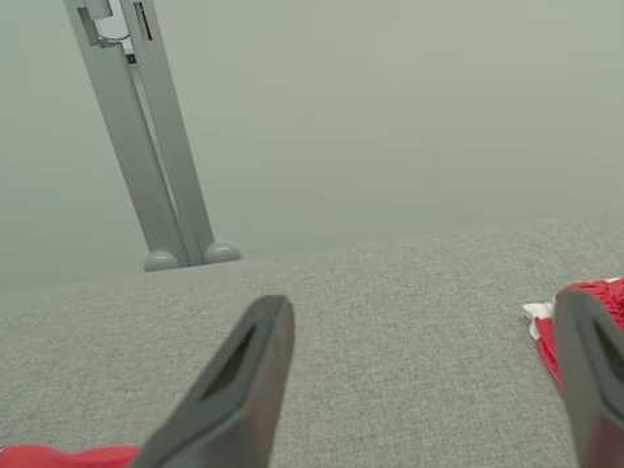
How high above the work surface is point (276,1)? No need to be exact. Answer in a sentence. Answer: It's 12cm up.
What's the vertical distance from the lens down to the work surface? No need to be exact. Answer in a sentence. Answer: The camera is at 21cm.
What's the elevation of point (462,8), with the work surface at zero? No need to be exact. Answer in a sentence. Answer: Its height is 10cm.
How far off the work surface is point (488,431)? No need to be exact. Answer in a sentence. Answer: Its height is 0cm.
